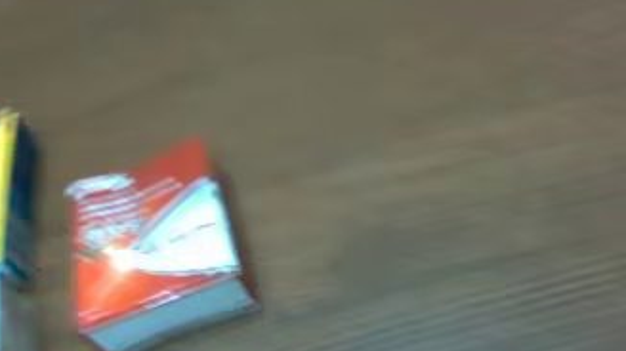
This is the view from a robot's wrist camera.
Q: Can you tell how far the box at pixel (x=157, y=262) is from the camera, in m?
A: Around 0.262 meters.
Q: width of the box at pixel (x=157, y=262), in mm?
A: Probably around 72 millimeters.
